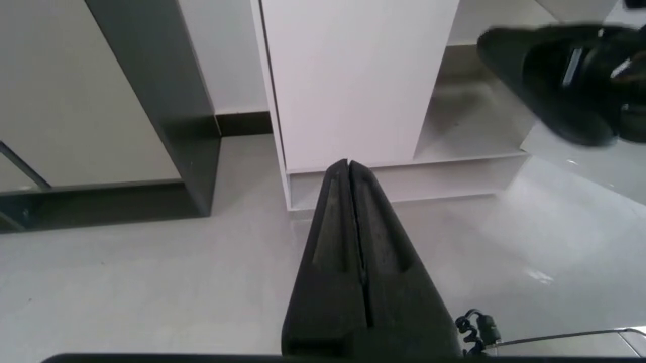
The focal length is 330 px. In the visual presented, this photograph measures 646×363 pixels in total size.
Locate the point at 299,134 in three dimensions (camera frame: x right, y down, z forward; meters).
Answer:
(-0.032, -0.074, 0.467)

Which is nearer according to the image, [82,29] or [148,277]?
[82,29]

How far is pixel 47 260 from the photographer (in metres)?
0.562

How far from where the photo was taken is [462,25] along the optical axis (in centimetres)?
48.5

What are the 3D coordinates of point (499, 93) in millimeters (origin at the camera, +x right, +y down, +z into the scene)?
(334, -177, 615)

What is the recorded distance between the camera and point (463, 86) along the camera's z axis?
0.648m

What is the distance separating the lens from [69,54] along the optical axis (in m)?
0.343

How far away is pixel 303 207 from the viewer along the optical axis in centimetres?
61.1

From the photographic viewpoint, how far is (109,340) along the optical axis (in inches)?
19.04

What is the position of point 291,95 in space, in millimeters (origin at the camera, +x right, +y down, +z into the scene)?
(-39, -115, 413)

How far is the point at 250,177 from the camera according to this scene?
0.672 m

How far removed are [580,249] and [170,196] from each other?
2.446 feet

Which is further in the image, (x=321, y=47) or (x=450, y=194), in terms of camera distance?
(x=450, y=194)

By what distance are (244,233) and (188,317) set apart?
0.161m

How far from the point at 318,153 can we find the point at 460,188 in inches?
11.67

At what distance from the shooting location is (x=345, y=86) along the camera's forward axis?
0.412 meters

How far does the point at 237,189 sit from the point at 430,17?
0.454m

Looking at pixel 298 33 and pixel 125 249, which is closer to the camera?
pixel 298 33

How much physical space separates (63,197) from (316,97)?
0.522 meters

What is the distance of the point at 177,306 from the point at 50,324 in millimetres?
189

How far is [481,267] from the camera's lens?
56.0 cm
